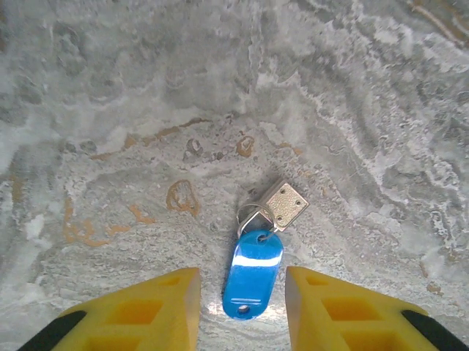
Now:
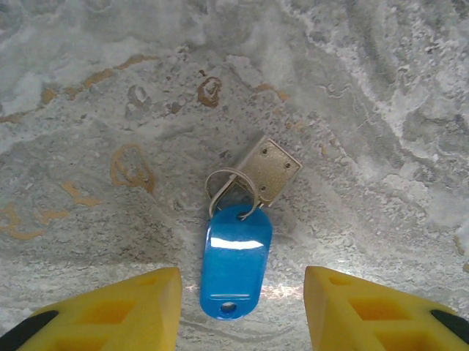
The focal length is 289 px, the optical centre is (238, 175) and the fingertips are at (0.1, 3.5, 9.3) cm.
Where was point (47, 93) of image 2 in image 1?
[129, 141]
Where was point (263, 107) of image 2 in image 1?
[282, 158]
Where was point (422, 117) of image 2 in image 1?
[396, 171]
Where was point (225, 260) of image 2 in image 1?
[246, 271]
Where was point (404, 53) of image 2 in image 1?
[385, 126]
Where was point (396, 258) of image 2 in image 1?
[375, 277]
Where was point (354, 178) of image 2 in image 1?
[345, 213]
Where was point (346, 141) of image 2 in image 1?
[341, 186]
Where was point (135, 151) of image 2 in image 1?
[187, 185]
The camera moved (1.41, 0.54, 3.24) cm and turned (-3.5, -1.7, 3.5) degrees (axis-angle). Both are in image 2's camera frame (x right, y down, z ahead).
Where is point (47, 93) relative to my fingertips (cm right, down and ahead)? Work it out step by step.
Match in image 1: (129, 141)
Lens distortion: small
Without the rotation = (129, 141) rotated by (3.5, 1.7, -3.5) degrees = (135, 130)
Disparity in x = 135 - 47 = 88 px
Pixels from centre = 135 - 238 = -103 px
Depth = (focal length · move right - pixels from centre · move ahead) / disparity = (289 · 1.41 - (-103) · 3.24) / 88 = (407.49 - (-333.72)) / 88 = 741.21 / 88 = 8.4 cm
Right of the camera = (x - centre x) · depth / focal length = (47 - 238) · 8.4 / 289 = -5.6 cm
Down from the camera = (y - centre y) · depth / focal length = (93 - 175) · 8.4 / 289 = -2.4 cm
From the fingertips = (right, down, depth) - fingertips = (-5.6, -2.4, 8.4) - (0.1, 3.5, 9.3) = (-5.7, -5.9, -0.9) cm
Is that point where the fingertips would close? no
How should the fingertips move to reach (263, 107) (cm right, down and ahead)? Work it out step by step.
Match in image 1: (282, 158)
Lens distortion: small
Without the rotation = (282, 158) rotated by (3.5, 1.7, -3.5) degrees = (289, 137)
Disparity in y = 137 - 107 = 30 px
Pixels from centre = 137 - 175 = -38 px
Depth = (focal length · move down - pixels from centre · move ahead) / disparity = (289 · 0.54 - (-38) · 3.24) / 30 = (156.06 - (-123.12)) / 30 = 279.18 / 30 = 9.3 cm
Right of the camera = (x - centre x) · depth / focal length = (263 - 238) · 9.3 / 289 = 0.8 cm
Down from the camera = (y - centre y) · depth / focal length = (107 - 175) · 9.3 / 289 = -2.2 cm
From the fingertips = (right, down, depth) - fingertips = (0.8, -2.2, 9.3) - (0.1, 3.5, 9.3) = (0.7, -5.7, 0.0) cm
Is that point where the fingertips would close? no
